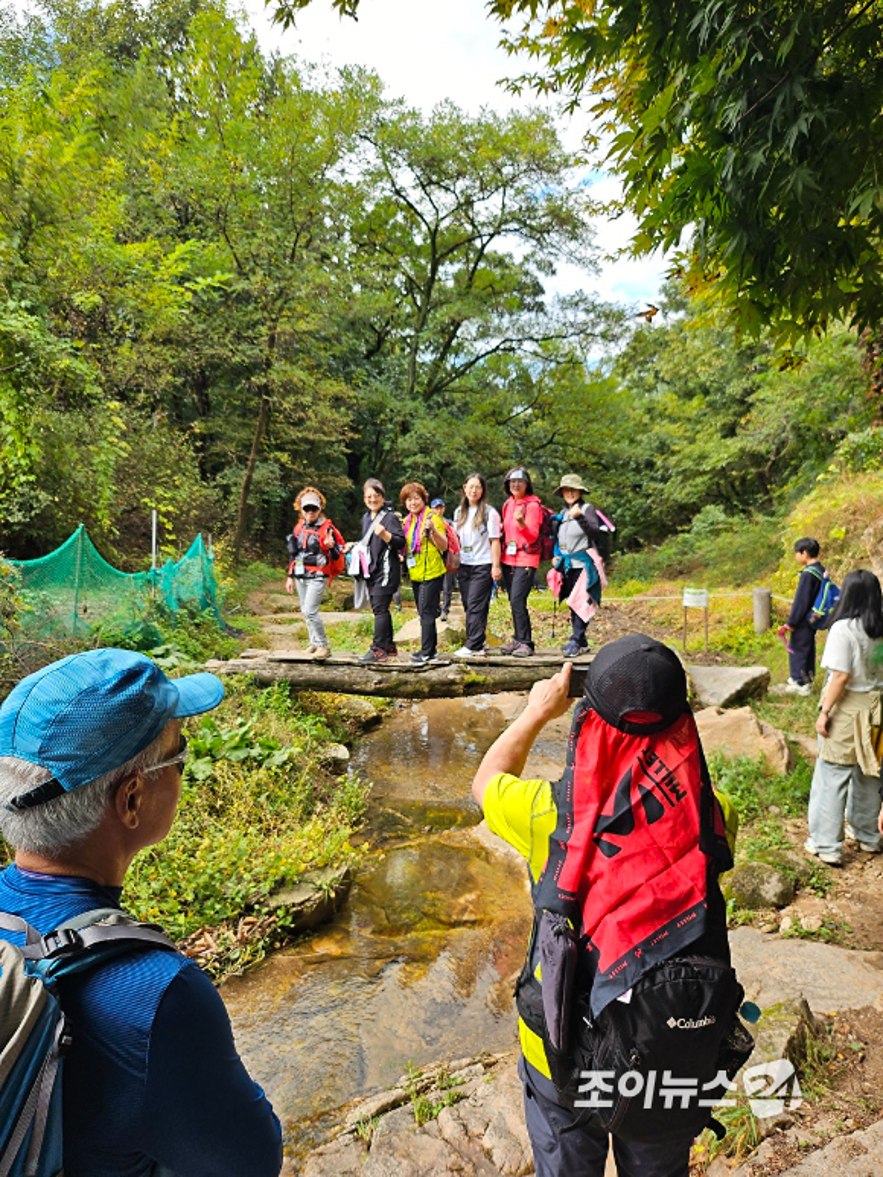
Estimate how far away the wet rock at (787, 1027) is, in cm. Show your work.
Opposite edges: (798, 995), (798, 1068)
Real size ~ 29.5 cm
Size in the image = 1068 - 995 = 73 px
Focal length ~ 660 px
Depth = focal length * real size / size in the image = 660 * 29.5 / 73 = 266.7 cm
